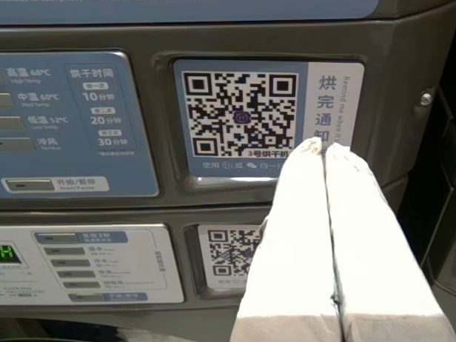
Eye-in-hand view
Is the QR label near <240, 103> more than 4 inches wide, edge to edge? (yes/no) No
